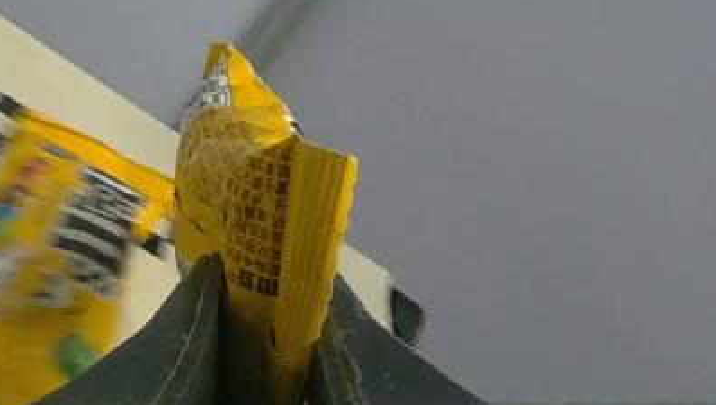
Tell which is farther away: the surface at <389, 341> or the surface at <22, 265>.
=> The surface at <22, 265>
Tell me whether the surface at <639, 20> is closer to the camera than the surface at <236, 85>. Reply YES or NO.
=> NO
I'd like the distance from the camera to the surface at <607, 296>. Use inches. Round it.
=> 19 inches
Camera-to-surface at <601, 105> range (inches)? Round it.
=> 20 inches
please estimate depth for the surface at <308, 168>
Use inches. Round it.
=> 4 inches
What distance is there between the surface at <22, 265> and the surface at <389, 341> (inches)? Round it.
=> 6 inches
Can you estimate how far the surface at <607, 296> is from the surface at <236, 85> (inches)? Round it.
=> 14 inches
